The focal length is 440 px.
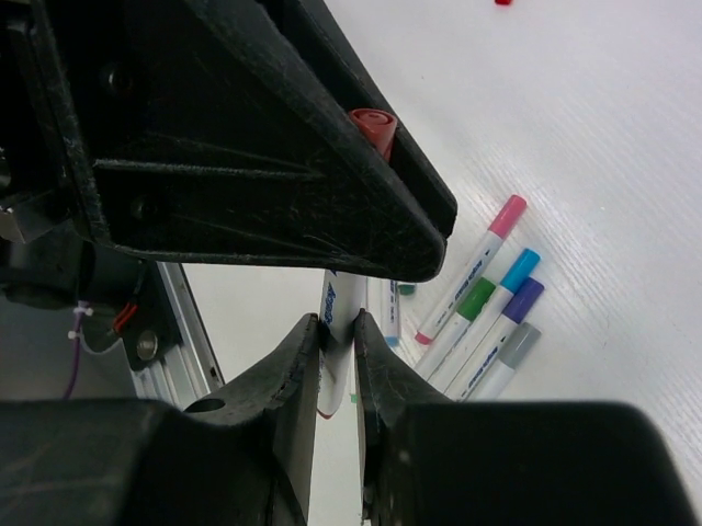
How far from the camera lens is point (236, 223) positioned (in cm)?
10.1

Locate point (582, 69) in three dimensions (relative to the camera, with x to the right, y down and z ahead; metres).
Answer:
(0.158, -0.135, 0.294)

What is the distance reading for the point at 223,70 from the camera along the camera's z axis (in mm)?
80

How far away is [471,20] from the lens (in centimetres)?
34.2

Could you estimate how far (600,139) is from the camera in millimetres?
280

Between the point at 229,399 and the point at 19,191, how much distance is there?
0.065 meters

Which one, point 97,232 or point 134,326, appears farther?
point 134,326

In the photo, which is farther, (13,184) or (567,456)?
(13,184)

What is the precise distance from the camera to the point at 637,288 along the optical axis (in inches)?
10.04

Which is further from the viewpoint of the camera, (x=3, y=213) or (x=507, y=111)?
(x=507, y=111)

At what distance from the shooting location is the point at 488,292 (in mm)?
291

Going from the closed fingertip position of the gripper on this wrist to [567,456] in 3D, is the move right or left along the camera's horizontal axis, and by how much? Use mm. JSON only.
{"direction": "right", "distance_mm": 21}

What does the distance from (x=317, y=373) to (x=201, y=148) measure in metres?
0.071

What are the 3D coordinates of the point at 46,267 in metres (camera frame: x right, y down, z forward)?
(-0.252, 0.001, 0.352)

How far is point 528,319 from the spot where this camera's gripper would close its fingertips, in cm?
17.8

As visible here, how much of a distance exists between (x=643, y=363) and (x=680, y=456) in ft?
0.165

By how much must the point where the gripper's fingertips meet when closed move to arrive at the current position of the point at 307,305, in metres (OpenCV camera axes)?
(-0.033, 0.013, 0.214)

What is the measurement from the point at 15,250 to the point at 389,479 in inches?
15.68

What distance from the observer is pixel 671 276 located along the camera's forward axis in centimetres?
24.8

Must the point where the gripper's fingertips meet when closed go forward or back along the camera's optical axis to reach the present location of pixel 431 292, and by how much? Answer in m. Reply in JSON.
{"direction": "forward", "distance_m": 0.165}

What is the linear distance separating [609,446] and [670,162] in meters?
0.296

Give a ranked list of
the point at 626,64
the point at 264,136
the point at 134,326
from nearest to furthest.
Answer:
the point at 264,136 < the point at 626,64 < the point at 134,326

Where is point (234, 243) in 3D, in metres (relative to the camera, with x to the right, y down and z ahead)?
(-0.028, -0.005, 0.102)

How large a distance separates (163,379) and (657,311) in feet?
1.350

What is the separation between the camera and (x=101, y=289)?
0.418 meters

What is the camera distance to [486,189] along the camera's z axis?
31.0 cm

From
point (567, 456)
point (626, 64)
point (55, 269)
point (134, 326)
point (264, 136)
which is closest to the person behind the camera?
point (567, 456)
